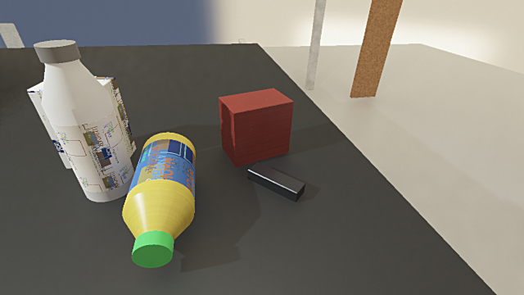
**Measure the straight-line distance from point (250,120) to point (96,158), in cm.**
17 cm

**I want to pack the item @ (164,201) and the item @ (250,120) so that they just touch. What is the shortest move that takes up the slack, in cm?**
5 cm

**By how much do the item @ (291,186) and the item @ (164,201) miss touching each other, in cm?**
6 cm

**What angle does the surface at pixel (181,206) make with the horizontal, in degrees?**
63°

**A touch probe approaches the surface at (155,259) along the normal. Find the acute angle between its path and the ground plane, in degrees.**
0°

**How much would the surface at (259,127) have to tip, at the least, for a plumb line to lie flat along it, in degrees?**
0°

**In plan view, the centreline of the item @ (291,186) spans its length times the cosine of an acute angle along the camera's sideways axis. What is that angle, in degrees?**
35°

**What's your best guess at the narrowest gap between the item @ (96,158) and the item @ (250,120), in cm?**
12 cm

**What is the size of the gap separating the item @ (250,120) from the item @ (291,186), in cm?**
2 cm

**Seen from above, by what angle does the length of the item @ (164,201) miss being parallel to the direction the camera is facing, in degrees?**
12°

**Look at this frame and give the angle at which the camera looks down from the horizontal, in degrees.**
34°

